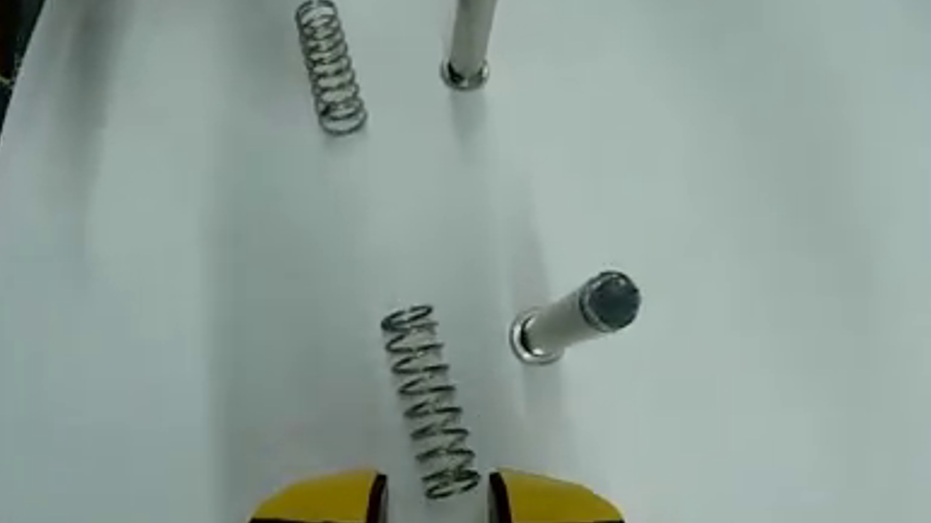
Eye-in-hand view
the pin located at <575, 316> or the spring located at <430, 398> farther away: The spring.
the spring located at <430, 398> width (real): 1.6 cm.
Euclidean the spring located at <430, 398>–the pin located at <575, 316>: 5.6 cm.
